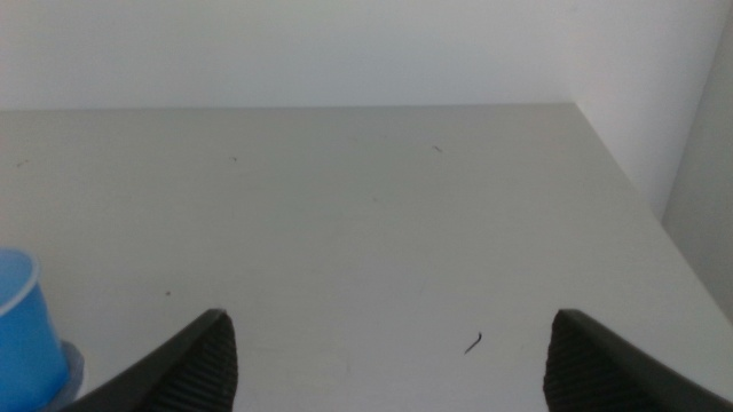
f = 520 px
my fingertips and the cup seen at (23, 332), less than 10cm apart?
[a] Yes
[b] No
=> b
